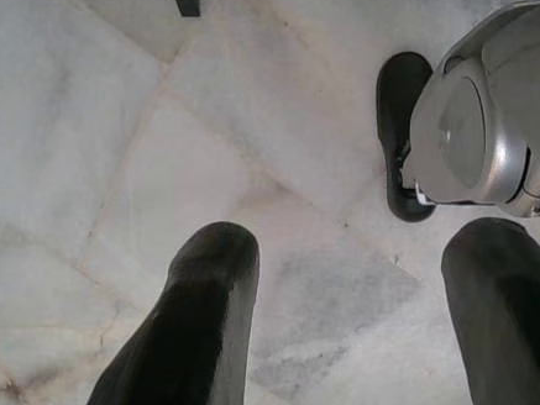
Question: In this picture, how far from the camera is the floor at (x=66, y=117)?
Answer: around 0.617m

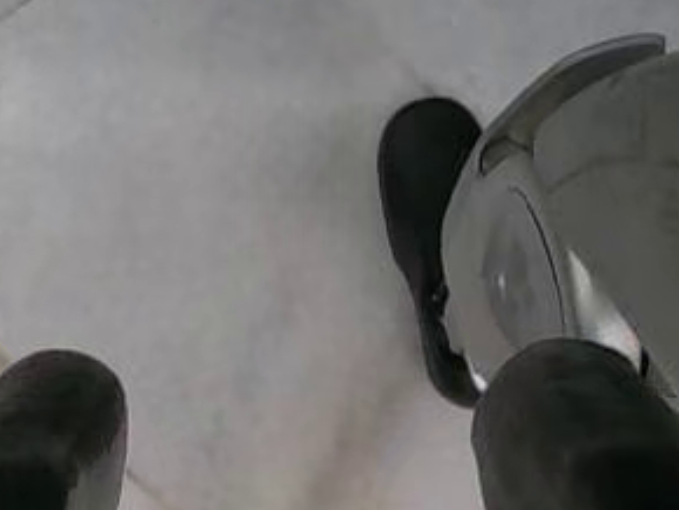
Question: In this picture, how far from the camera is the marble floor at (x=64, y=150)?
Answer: around 0.592m

